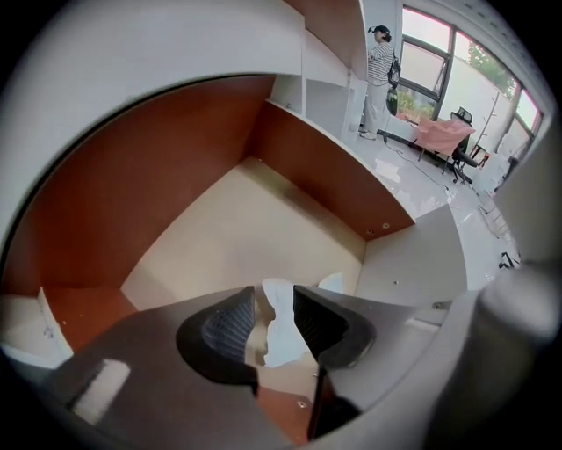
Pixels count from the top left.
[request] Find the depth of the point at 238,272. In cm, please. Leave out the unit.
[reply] 14.1
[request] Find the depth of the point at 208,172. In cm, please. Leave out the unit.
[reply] 14.9
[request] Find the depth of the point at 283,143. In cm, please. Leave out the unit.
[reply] 17.0
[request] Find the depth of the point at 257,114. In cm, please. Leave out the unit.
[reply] 15.0
